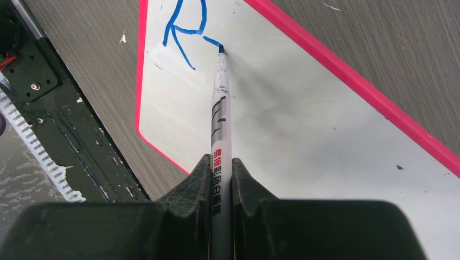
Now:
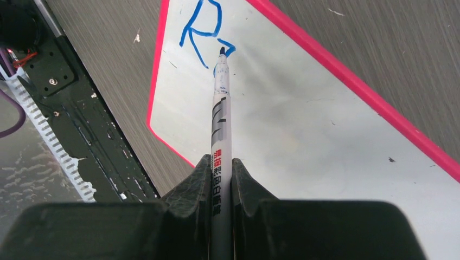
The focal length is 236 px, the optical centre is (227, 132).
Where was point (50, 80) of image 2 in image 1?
[32, 86]
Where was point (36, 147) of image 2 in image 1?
[20, 156]
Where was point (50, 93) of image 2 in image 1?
[33, 99]
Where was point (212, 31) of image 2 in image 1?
[197, 28]
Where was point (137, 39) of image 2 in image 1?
[123, 40]
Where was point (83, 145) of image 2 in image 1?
[71, 152]
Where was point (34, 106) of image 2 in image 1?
[17, 113]
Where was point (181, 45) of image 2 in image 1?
[164, 45]
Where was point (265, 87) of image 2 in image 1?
[258, 89]
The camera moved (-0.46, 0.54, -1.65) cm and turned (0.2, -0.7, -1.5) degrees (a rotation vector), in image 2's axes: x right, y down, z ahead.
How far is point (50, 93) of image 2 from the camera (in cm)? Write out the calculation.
Match in image 1: (33, 99)
Lens distortion: small
With the camera's turn undone = (33, 99) rotated by (-0.2, 0.7, 1.5) degrees = (39, 95)
Parallax in x = 39 - 50 = -11 px
Pixels from centre = 39 - 227 = -188 px
Depth = (focal length × move right - pixels from centre × move ahead) / parallax = (236 × (-0.46) - (-188) × (-1.65)) / (-11) = (-108.56 - 310.2) / (-11) = -418.76 / (-11) = 38.1 cm
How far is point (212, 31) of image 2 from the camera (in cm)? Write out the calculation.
Match in image 1: (197, 28)
Lens distortion: small
With the camera's turn undone = (197, 28) rotated by (-0.2, 0.7, 1.5) degrees = (203, 28)
Parallax in x = 203 - 212 = -9 px, too small to triangulate
Depth ≈ 15.8 cm
